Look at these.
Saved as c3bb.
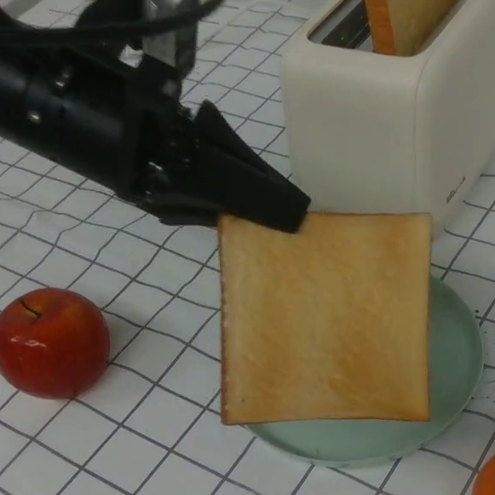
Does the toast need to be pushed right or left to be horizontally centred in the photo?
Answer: left
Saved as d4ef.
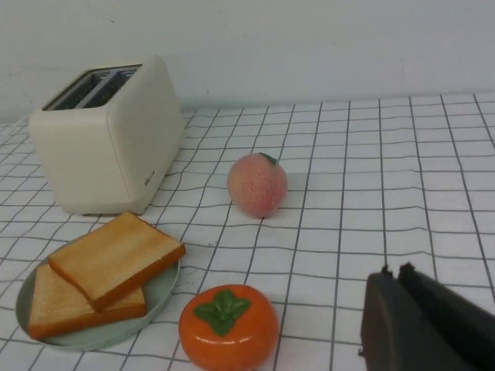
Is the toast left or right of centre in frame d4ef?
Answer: left
